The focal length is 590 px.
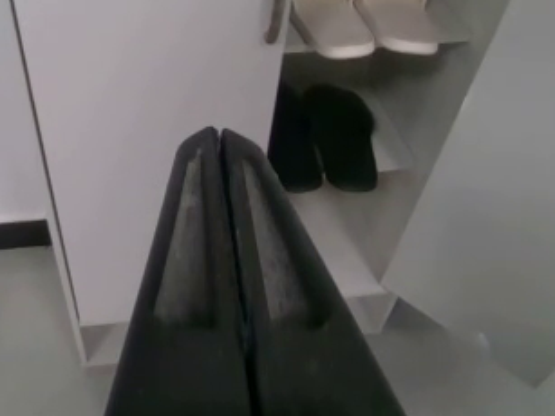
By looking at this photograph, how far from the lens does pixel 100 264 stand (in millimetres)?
725

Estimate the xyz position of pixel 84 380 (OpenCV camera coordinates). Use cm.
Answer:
(-30.9, 27.7, 93.2)

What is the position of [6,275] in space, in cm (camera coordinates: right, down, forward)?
(-49.0, 12.5, 102.5)

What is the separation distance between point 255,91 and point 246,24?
0.260 ft

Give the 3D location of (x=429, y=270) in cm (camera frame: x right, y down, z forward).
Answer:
(20.3, 8.4, 87.5)

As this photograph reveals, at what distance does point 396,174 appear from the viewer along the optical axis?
35.36 inches

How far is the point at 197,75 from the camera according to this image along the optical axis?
547mm

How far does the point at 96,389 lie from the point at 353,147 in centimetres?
54.2

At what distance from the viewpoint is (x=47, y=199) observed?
0.605 meters

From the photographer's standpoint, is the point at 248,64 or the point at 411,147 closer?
the point at 248,64

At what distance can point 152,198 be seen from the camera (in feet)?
2.153

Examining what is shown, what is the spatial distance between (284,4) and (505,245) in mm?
425

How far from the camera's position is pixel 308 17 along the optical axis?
0.658 meters

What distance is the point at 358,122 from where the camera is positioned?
854mm

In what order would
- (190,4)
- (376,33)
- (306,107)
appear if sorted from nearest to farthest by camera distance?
(190,4) < (376,33) < (306,107)

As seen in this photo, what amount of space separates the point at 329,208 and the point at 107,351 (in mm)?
441

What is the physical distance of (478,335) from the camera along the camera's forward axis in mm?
888

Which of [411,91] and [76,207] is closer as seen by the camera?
[76,207]

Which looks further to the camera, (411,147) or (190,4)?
(411,147)

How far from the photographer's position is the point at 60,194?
2.000 feet

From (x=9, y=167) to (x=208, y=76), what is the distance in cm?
52.7

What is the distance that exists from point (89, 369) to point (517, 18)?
0.770 metres

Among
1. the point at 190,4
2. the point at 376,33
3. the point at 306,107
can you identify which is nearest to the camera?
the point at 190,4
